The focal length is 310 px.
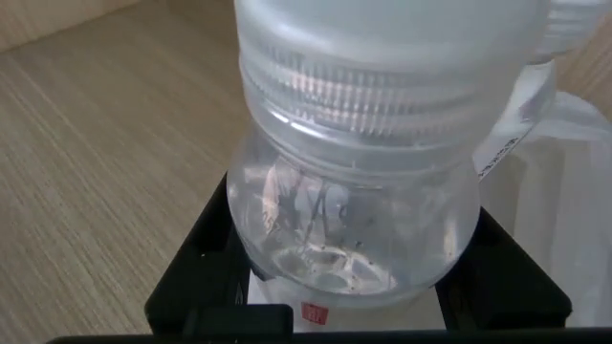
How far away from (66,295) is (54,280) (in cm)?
1.6

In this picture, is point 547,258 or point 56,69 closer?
point 547,258

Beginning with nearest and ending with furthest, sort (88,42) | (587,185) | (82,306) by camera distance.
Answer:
(82,306) < (587,185) < (88,42)

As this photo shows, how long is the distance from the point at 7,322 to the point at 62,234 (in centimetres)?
6.1

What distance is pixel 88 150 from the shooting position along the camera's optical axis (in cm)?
27.8

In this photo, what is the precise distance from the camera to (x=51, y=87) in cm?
31.9

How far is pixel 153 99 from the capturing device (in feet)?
1.055

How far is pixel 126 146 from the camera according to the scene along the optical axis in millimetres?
284

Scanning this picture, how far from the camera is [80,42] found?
14.40 inches

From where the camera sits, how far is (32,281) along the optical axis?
0.697 feet

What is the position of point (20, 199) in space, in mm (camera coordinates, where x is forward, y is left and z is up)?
(246, 228, -23)

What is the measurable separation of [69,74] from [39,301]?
0.243 metres

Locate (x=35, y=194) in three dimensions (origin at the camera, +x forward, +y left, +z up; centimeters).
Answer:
(24.9, 21.9, -2.0)

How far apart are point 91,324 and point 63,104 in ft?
0.729

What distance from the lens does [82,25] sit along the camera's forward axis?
38.7 centimetres

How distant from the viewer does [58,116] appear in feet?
0.976

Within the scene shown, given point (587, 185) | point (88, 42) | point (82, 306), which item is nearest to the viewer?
point (82, 306)

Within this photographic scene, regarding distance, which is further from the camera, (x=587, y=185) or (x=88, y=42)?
(x=88, y=42)

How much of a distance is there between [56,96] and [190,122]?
14.1 cm

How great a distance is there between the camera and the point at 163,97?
325 millimetres

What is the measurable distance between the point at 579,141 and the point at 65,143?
44.7 cm

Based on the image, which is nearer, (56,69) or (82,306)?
(82,306)

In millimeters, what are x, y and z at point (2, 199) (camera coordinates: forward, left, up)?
(245, 242, -23)
